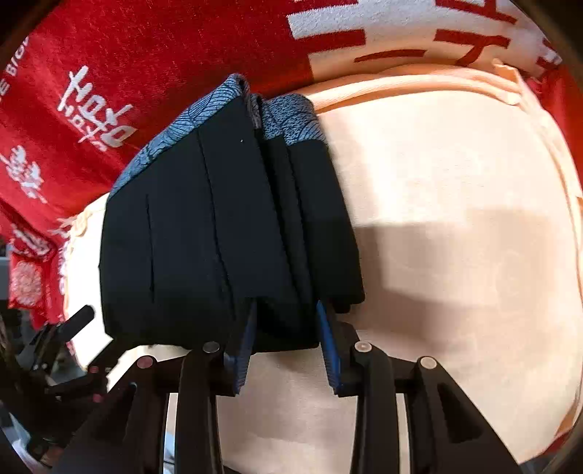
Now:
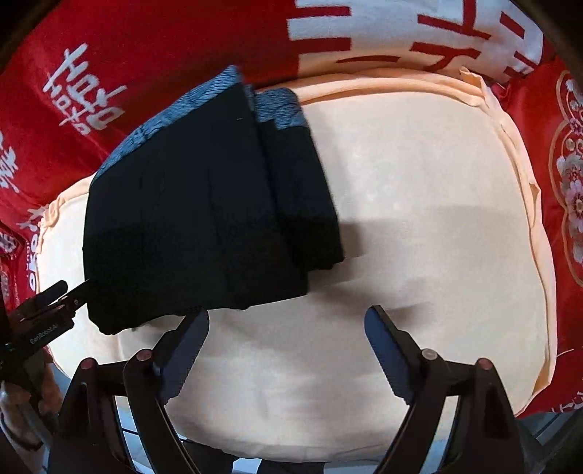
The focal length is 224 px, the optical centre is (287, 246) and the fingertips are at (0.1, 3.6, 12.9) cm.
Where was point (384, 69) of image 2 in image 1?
[411, 66]
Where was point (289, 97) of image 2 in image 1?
[299, 105]
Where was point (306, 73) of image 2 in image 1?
[323, 75]
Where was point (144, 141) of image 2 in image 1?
[149, 162]
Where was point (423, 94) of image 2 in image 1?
[456, 93]
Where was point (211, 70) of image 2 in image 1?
[212, 82]
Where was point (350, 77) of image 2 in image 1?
[373, 78]
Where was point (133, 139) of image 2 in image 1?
[139, 159]
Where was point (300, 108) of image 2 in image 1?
[314, 117]
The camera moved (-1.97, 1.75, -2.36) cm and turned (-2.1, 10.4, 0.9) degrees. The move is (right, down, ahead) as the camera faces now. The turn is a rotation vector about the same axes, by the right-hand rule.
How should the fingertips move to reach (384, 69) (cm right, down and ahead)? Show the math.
In image 1: (411, 66)
Lens distortion: too large to triangulate
Estimated depth ≈ 16.4 cm
Right of the camera ≈ 10.3 cm
Down from the camera ≈ -18.6 cm
From the fingertips = (right, down, depth) − fingertips = (10.3, -18.6, 16.4) − (0.1, 3.6, 12.9) = (10.2, -22.2, 3.5) cm
If I closed now, would that point be between the fingertips? no
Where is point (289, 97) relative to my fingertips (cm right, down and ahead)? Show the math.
In image 1: (299, 105)
Lens distortion: large, but it has little effect on this depth
Corrected for the turn = (299, 105) rotated by (2.1, -10.4, -0.9) degrees = (256, 92)
Parallax in x = 256 − 289 = -33 px
Pixels from centre = 256 − 287 = -31 px
Depth = (focal length × move right − pixels from centre × move ahead) / parallax = (224 × (-1.97) − (-31) × (-2.36)) / (-33) = (-441.28 − 73.16) / (-33) = -514.44 / (-33) = 15.6 cm
Right of the camera ≈ 0.2 cm
Down from the camera ≈ -12.3 cm
From the fingertips = (right, down, depth) − fingertips = (0.2, -12.3, 15.6) − (0.1, 3.6, 12.9) = (0.1, -15.9, 2.7) cm
If I closed now, would that point be between the fingertips? no
